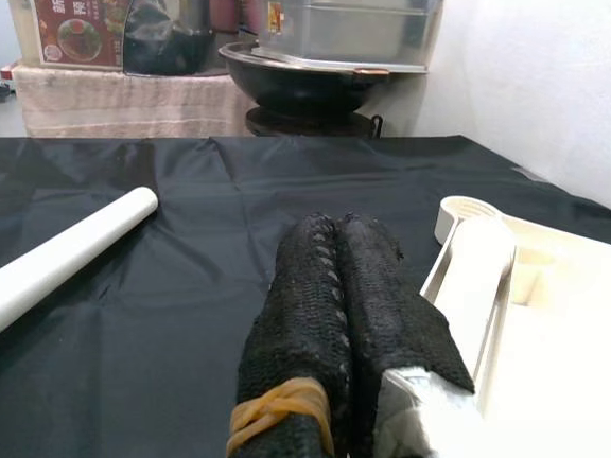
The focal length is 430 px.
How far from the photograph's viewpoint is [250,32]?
1114mm

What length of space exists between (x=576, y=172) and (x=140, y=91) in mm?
907

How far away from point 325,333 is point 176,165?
1.660ft

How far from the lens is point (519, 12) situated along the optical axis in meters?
0.647

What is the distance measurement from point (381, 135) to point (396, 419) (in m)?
1.003

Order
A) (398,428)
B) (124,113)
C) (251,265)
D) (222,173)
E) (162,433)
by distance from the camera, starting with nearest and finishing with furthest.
1. (398,428)
2. (162,433)
3. (251,265)
4. (222,173)
5. (124,113)

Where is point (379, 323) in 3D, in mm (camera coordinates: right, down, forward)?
(11, 14, 63)

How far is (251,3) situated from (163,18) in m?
0.228

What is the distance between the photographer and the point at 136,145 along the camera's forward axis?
0.584 m

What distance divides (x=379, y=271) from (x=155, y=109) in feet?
3.560

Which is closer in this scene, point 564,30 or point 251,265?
point 251,265

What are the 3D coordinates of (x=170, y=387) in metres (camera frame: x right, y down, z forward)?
(-0.079, 0.092, 0.253)

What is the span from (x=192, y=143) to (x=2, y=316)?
1.281ft

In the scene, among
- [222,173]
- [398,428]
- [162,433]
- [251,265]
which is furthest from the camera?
[222,173]

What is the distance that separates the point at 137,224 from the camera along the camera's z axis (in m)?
0.395

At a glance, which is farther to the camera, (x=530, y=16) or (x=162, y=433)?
(x=530, y=16)

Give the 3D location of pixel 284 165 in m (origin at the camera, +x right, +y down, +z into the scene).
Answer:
(-0.026, -0.083, 0.566)

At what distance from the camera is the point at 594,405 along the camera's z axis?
260mm

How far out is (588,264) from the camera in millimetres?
362

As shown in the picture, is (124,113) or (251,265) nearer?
(251,265)

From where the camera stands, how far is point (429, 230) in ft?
1.488

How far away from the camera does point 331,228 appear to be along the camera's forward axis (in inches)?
3.43

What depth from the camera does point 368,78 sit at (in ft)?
2.537
